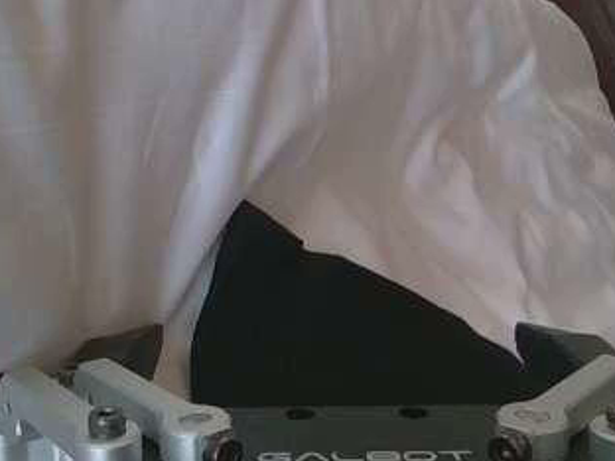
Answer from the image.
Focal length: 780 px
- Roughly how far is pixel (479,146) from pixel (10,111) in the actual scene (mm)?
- The Euclidean distance from pixel (479,146) to pixel (10,111) measures 452 mm.
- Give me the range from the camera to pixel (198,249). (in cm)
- Seen from the camera, pixel (198,249) lies at a depth of 20.8 cm.
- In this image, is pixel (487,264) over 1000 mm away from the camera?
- no
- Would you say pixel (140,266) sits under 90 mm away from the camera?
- no
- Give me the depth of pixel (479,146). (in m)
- The z-distance from the camera to pixel (479,146) is 0.554 m.
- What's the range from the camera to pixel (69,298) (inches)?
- Looking through the camera, pixel (69,298) is about 6.4 in away.
